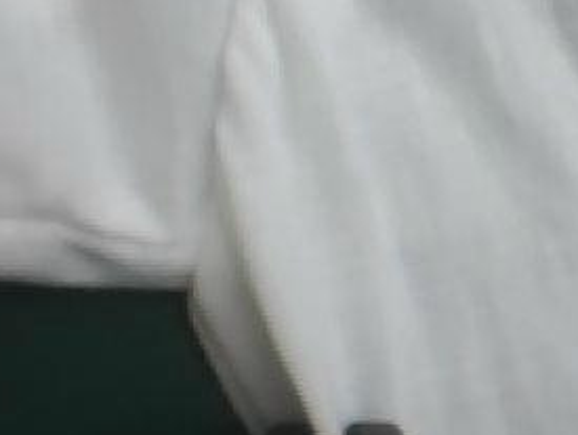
Operator: How far away from the viewer does point [15, 309] sit?
A) 5.8 cm
B) 12.2 cm
Robot: B)
Operator: How far away from the viewer does point [324, 9] sit?
A) 7.7 cm
B) 13.2 cm
C) 4.5 cm
Robot: B)
Operator: How far away from the viewer does point [223, 400] sit?
A) 25.4 cm
B) 12.5 cm
Robot: B)
